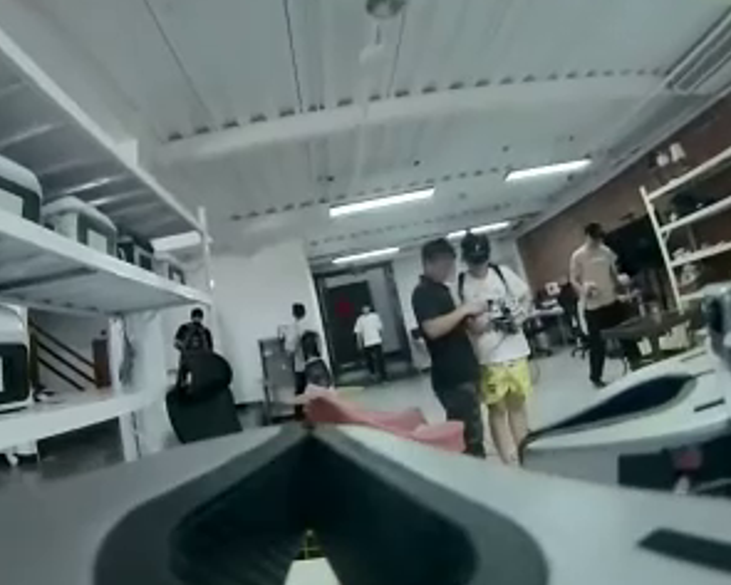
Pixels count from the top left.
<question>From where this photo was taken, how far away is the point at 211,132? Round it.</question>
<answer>2.6 meters</answer>
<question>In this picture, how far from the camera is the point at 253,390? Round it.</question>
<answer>5.4 meters</answer>
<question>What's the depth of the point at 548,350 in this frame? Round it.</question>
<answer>6.2 meters</answer>
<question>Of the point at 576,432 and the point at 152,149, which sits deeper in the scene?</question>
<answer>the point at 152,149</answer>
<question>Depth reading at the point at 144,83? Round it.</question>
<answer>1.9 meters</answer>
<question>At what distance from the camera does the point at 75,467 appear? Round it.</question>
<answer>2.7 meters</answer>
